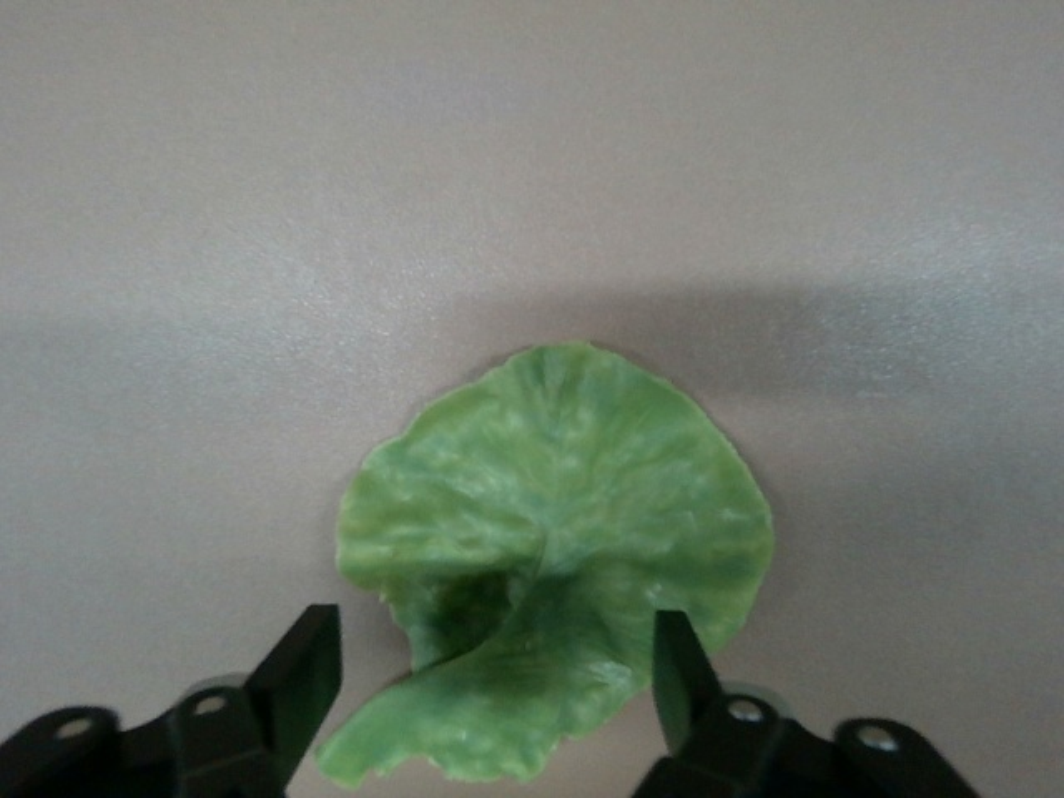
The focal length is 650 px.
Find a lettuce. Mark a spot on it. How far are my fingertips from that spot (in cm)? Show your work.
Where the fingertips would meet: pixel (496, 649), depth ≈ 16.4 cm
Lettuce: pixel (562, 499), depth ≈ 18.2 cm
Forward = object depth - fingertip depth = 18.2 - 16.4 = 1.8 cm
Right of the fingertips ≈ 1.8 cm
Down from the fingertips ≈ -3.6 cm
Straight-line distance = √(forward² + right² + down²) = √(1.8² + 1.8² + (-3.6)²) = 4.4 cm
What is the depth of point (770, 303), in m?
0.176
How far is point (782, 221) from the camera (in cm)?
17.3
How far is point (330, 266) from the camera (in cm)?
17.8
